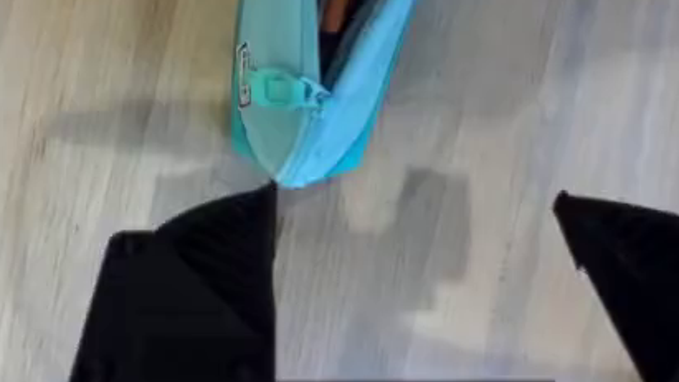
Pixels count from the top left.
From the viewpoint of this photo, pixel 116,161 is 34 cm away.
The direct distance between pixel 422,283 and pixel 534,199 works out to 9 cm.
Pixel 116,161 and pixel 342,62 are 15 cm apart.
